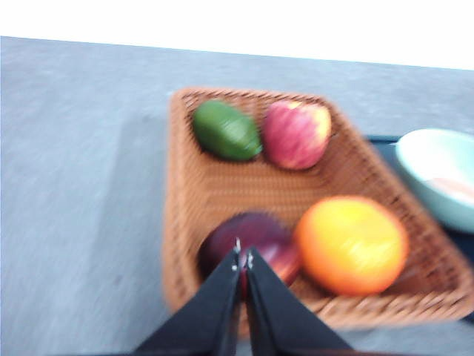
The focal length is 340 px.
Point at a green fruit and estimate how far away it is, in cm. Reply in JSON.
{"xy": [227, 130], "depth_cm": 34.5}
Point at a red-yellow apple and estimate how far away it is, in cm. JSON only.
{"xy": [297, 133], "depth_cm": 33.5}
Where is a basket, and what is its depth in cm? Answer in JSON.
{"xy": [192, 199], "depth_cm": 27.2}
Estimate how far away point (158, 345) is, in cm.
7.0
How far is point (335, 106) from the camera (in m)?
0.397
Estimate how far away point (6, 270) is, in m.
0.252
